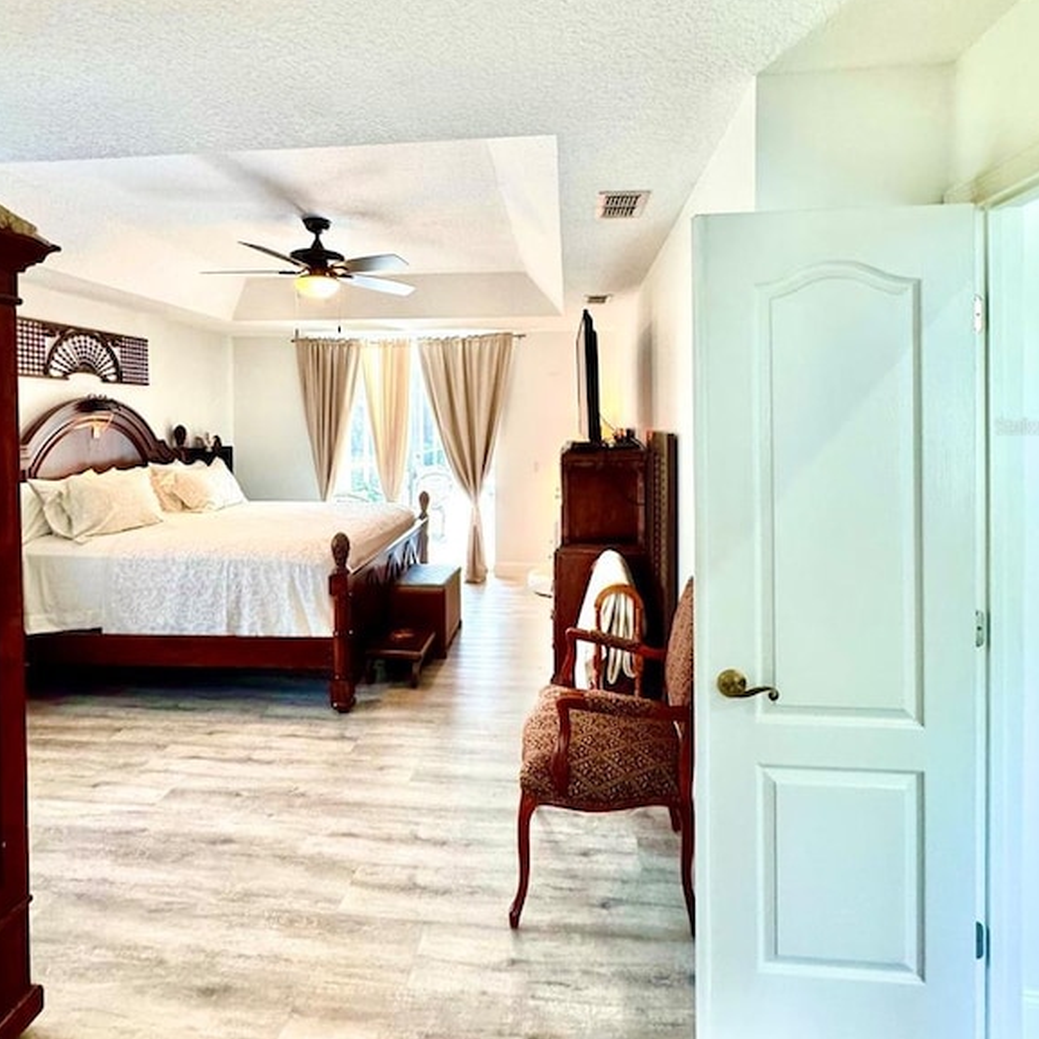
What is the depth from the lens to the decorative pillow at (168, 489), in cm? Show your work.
Edge pixels: (159, 464), (172, 513)
Physical span across the view ≈ 38.7 cm
Span in pixels = √((172 − 159)² + (513 − 464)²) = 51 px
Focal length ≈ 640 px
Distance = focal length × physical span ÷ span in pixels = 640 × 38.7 ÷ 51 = 485.6 cm
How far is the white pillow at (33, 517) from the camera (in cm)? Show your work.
Edge pixels: (26, 482), (29, 544)
Physical span across the view ≈ 38.1 cm
Span in pixels = √((29 − 26)² + (544 − 482)²) = 62 px
Distance = focal length × physical span ÷ span in pixels = 640 × 38.1 ÷ 62 = 393.3 cm
